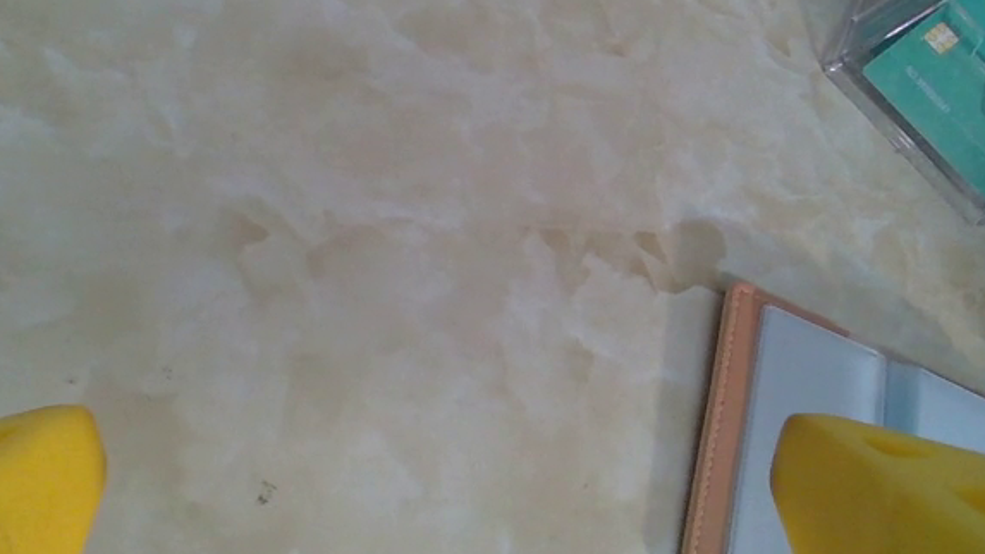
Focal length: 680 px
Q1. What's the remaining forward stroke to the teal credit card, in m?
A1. 0.202 m

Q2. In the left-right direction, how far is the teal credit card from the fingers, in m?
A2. 0.204 m to the right

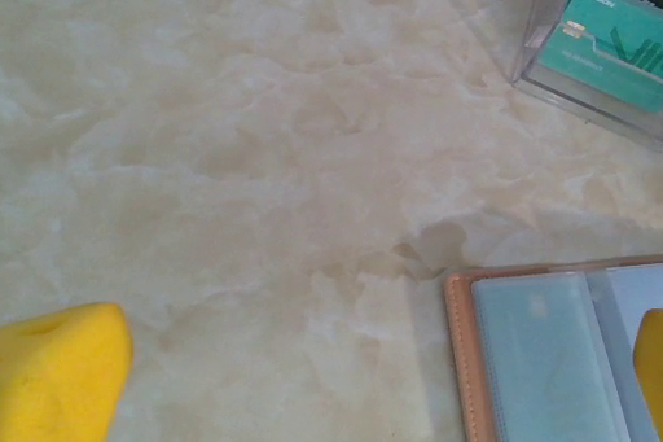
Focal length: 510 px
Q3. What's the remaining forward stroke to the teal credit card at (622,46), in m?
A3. 0.226 m

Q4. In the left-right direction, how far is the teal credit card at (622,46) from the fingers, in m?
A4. 0.141 m to the right

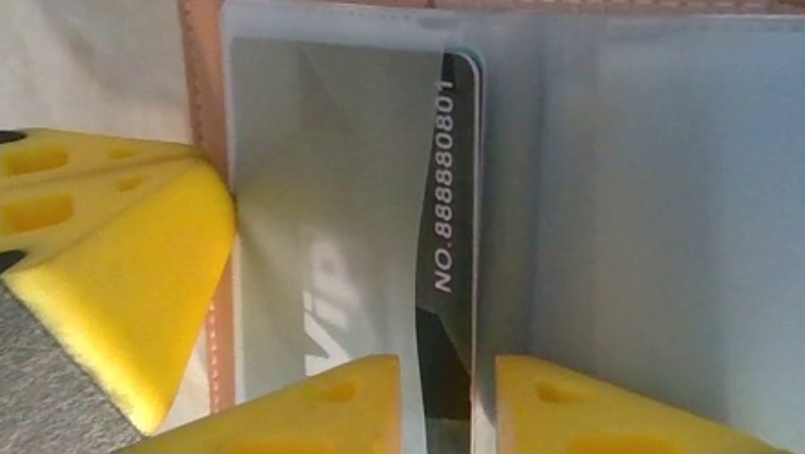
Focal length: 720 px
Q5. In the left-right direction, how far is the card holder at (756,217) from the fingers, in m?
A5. 0.033 m to the right

